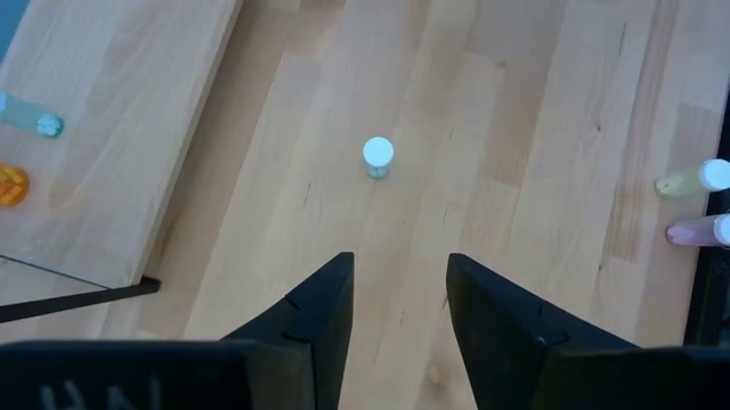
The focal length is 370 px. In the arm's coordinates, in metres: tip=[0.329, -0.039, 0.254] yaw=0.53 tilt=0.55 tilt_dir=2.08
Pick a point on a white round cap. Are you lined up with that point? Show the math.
White round cap: at (379, 147)
Spot straight below the gripper: (376, 280)
Gap right in the image ≈ 0.001 m
Gap up in the image ≈ 0.114 m
Image right, in the arm's axes = (cos(yaw), sin(yaw)) = (cos(0.53), sin(0.53)) = (0.863, 0.506)
Image up, in the arm's axes = (-sin(yaw), cos(yaw)) = (-0.506, 0.863)
Move = gap right * image right + gap up * image up = 0.001 * (0.863, 0.506) + 0.114 * (-0.506, 0.863) = (-0.057, 0.099) m
New position = tip + move = (0.329, -0.039) + (-0.057, 0.099) = (0.272, 0.060) m
Distance to move = sqrt((-0.057)^2 + 0.099^2) = 0.114 m
Lined up (within 0.02 m)? 0.114 >= 0.02, so no
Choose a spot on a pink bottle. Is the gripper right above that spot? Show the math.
Pink bottle: at (705, 231)
Spot straight below the gripper: (376, 280)
Gap right in the image ≈ 0.296 m
Gap up in the image ≈ 0.042 m
Image right, in the arm's axes = (cos(yaw), sin(yaw)) = (cos(0.53), sin(0.53)) = (0.863, 0.506)
Image up, in the arm's axes = (-sin(yaw), cos(yaw)) = (-0.506, 0.863)
Move = gap right * image right + gap up * image up = 0.296 * (0.863, 0.506) + 0.042 * (-0.506, 0.863) = (0.234, 0.186) m
New position = tip + move = (0.329, -0.039) + (0.234, 0.186) = (0.563, 0.147) m
Distance to move = sqrt(0.234^2 + 0.186^2) = 0.299 m
Lined up (within 0.02 m)? 0.299 >= 0.02, so no
